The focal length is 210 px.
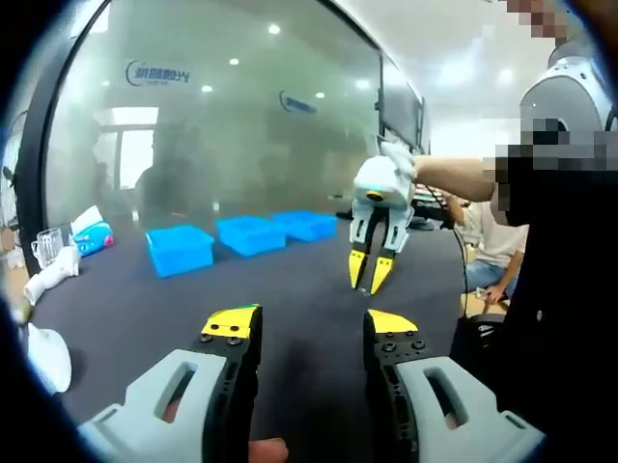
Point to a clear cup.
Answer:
(46, 246)

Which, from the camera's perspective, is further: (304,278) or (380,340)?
(304,278)

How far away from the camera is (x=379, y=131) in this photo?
95.5cm

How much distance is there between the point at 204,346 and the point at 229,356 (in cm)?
1.3

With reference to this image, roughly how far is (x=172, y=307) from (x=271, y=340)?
0.461 feet

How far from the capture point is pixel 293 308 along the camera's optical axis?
0.236 metres

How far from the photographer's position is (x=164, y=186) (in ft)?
1.637

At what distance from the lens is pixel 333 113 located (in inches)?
40.23

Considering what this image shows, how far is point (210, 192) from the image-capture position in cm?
62.5

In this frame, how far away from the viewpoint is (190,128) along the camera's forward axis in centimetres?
51.9

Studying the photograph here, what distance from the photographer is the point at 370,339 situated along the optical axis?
3.28 inches

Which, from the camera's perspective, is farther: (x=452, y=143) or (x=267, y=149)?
(x=452, y=143)

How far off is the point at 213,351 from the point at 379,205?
0.872ft

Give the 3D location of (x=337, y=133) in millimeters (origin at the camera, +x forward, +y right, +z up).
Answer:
(1075, 123, 509)

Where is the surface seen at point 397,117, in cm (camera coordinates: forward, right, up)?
(81.9, 38.5, 50.3)

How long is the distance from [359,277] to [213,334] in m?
0.247

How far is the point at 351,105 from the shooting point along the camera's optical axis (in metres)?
1.140

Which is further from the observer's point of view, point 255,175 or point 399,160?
point 255,175

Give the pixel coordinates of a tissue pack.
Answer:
(92, 234)

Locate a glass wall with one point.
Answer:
[222,125]
